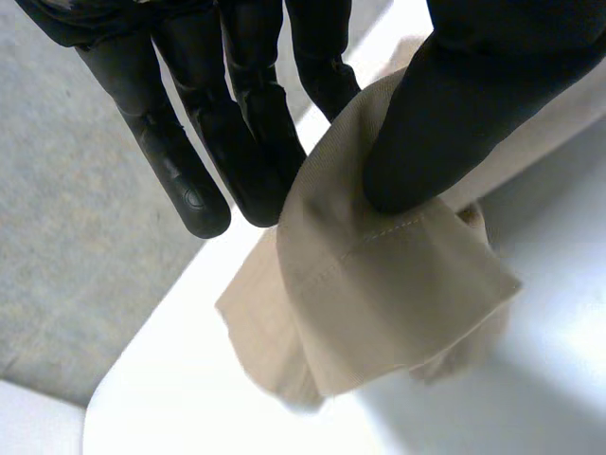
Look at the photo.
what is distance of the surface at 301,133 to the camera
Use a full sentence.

From where the picture was taken, the surface at 301,133 is about 71.2 cm away.

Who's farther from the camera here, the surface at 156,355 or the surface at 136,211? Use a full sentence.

Seen from the camera, of the surface at 156,355 and the surface at 136,211 the further one is the surface at 136,211.

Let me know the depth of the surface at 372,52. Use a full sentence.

Relative to the camera, the surface at 372,52 sits at a depth of 69.7 cm.

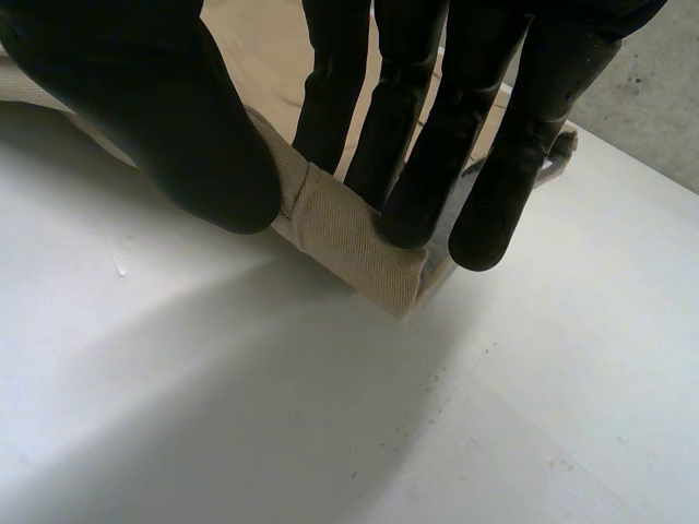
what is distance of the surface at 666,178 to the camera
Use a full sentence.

From where the picture was taken, the surface at 666,178 is about 54.0 cm away.

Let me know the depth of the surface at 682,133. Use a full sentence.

Relative to the camera, the surface at 682,133 sits at a depth of 52.8 cm.

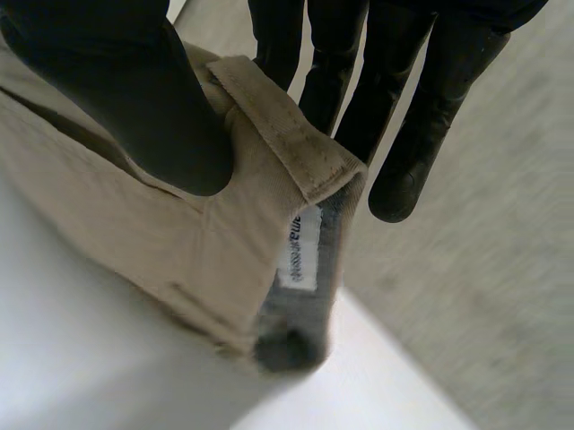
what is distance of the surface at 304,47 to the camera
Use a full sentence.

From where the picture was taken, the surface at 304,47 is about 71.1 cm away.

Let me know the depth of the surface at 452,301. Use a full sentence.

Relative to the camera, the surface at 452,301 sits at a depth of 59.3 cm.

